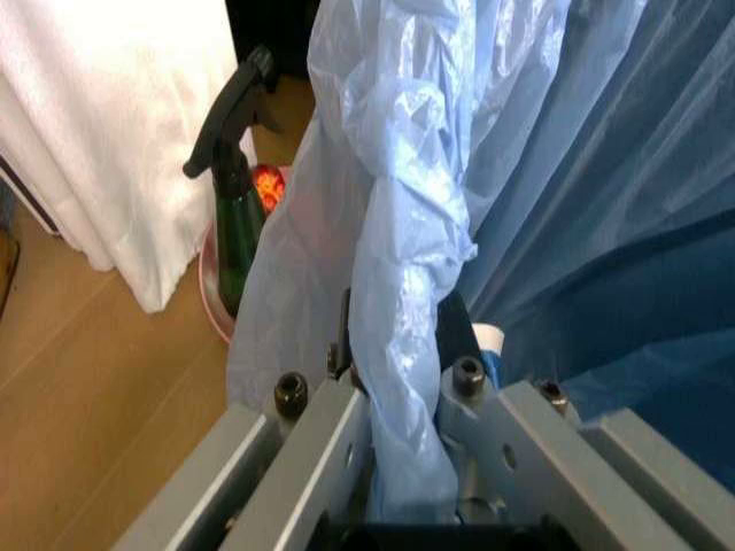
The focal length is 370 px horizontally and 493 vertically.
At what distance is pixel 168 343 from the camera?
1.431 feet

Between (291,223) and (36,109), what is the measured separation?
25.3cm

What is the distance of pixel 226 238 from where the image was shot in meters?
0.353

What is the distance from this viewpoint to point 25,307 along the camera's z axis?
438 millimetres

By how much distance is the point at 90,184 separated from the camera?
31.6 centimetres

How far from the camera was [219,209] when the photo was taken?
33.2cm

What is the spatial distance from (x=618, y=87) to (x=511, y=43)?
8.3 centimetres

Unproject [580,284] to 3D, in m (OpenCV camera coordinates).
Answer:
(0.138, 0.003, 0.238)

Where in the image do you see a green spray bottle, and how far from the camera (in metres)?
(238, 218), 0.342 metres

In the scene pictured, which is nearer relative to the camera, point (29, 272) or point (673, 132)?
point (673, 132)

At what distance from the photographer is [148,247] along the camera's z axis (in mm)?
396

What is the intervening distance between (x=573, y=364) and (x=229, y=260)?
307mm

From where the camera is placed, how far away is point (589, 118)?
18.7cm

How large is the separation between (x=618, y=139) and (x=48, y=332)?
1.840 ft

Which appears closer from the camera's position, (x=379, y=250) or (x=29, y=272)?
(x=379, y=250)

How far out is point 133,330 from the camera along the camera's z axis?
0.439 m

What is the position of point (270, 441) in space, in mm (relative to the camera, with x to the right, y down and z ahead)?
(-22, 28, 85)

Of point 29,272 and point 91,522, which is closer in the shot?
point 91,522
